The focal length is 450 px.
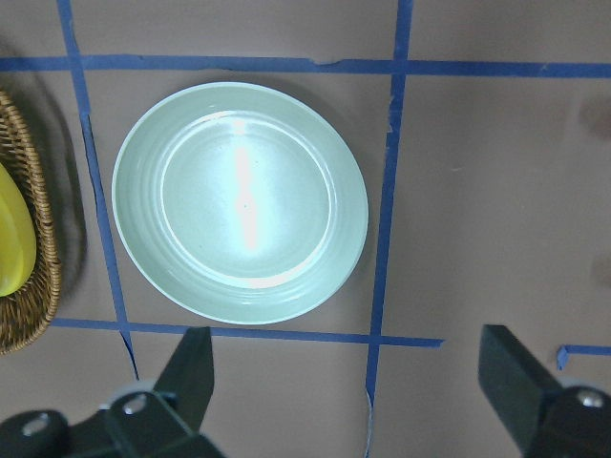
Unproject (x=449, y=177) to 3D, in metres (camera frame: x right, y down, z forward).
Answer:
(0.105, -0.038, 0.345)

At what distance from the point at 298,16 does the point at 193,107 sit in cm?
9.7

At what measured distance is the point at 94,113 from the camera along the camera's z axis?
13.50 inches

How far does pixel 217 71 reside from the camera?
1.064 feet

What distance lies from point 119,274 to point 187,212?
0.10m

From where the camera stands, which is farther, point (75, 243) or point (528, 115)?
point (75, 243)

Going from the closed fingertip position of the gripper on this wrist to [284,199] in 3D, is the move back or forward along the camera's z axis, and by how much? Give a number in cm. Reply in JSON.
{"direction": "forward", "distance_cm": 19.6}

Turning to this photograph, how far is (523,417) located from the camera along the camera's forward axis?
11.4cm

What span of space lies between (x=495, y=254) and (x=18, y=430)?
0.35m

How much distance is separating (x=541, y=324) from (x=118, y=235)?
37.7 centimetres

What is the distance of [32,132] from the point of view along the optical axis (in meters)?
0.35

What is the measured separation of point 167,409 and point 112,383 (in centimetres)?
41.2

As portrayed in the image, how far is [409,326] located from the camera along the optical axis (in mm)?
402

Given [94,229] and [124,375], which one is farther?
[124,375]

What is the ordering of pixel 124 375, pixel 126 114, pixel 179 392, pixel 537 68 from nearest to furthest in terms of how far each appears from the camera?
pixel 179 392, pixel 537 68, pixel 126 114, pixel 124 375

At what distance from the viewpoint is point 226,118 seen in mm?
328

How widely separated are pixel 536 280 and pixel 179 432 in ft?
1.18

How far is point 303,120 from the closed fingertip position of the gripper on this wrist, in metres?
0.20

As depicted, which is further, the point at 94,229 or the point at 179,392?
the point at 94,229

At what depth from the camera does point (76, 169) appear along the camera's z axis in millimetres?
362

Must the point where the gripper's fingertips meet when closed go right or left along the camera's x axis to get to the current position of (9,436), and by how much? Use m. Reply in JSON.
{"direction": "left", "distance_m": 0.072}

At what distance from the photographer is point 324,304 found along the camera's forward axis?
399mm

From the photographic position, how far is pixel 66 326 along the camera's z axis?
42.9 cm

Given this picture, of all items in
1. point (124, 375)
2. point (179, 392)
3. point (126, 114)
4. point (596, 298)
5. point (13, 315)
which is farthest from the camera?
point (124, 375)

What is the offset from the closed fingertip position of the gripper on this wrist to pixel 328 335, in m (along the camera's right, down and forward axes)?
(0.003, 0.061, 0.253)

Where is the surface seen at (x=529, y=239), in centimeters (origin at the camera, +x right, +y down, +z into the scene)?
(17.5, 0.9, 36.0)

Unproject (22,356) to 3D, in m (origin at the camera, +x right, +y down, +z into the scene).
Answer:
(-0.293, 0.130, 0.448)
